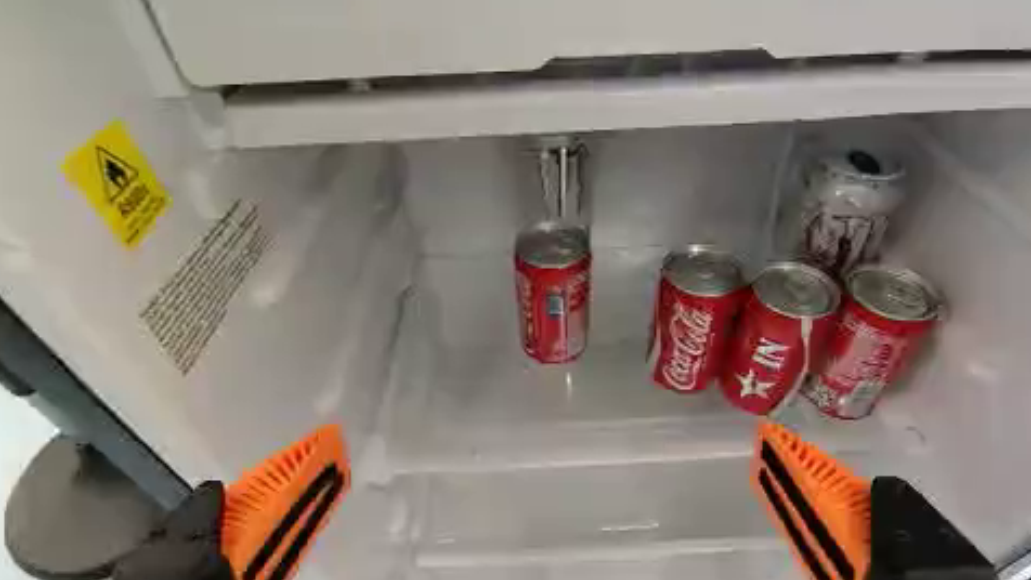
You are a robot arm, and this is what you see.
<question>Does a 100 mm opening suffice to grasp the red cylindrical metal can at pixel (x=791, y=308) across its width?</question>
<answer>yes</answer>
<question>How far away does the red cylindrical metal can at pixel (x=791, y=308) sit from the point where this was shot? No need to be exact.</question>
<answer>Close to 319 mm.</answer>
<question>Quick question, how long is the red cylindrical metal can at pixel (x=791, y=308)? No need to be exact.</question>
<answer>I'd put the red cylindrical metal can at pixel (x=791, y=308) at 110 mm.</answer>
